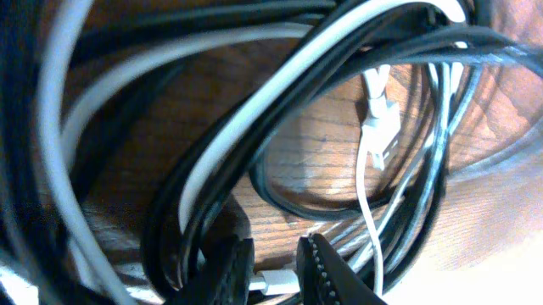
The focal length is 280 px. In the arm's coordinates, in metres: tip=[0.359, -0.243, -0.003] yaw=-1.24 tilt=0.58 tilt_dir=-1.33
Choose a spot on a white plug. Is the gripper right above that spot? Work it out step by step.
White plug: pixel (275, 282)
Where the gripper would land: (261, 238)
Gap right in the image ≈ 0.002 m
Gap up in the image ≈ -0.019 m
Image right, in the arm's axes = (cos(yaw), sin(yaw)) = (cos(-1.24), sin(-1.24)) = (0.325, -0.946)
Image up, in the arm's axes = (-sin(yaw), cos(yaw)) = (0.946, 0.325)
Move = gap right × image right + gap up × image up = 0.002 × (0.325, -0.946) + (-0.019) × (0.946, 0.325) = (-0.017, -0.008) m
Goal = tip + move = (0.359, -0.243) + (-0.017, -0.008) = (0.342, -0.251) m
Length of the move = √((-0.017)² + (-0.008)²) = 0.019 m
Lined up (within 0.02 m)? 0.019 < 0.02, so yes
